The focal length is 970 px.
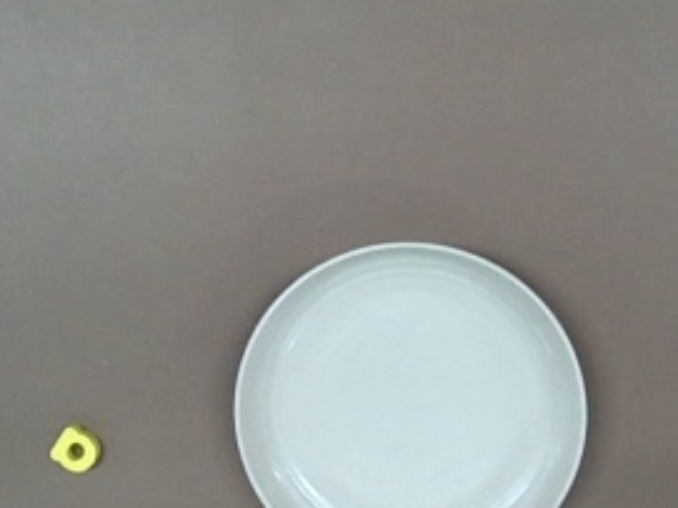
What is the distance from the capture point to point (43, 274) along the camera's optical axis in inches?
22.96

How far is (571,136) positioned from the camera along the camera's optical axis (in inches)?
21.08

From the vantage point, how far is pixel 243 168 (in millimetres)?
562

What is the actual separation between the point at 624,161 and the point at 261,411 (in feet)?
0.820

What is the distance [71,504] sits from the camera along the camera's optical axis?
59.7cm

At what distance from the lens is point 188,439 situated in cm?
58.2

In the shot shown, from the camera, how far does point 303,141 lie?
0.556 m

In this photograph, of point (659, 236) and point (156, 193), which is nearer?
point (659, 236)

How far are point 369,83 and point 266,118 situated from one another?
0.200ft

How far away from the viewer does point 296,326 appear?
557mm

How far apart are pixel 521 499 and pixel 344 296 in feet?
0.512

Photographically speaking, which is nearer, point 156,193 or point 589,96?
point 589,96

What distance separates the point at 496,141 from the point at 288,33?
0.425 ft

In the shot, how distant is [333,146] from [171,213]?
10.2 cm

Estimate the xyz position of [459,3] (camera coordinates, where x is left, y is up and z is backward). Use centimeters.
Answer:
(-6.6, 13.6, -53.7)

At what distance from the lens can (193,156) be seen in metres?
0.565

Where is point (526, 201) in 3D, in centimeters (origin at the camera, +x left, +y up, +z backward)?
(-10.6, 2.9, -54.2)

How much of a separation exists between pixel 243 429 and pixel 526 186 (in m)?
0.211

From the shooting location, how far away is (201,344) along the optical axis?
1.888 feet

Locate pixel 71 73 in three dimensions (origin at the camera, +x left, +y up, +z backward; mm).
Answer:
(150, 101, -569)
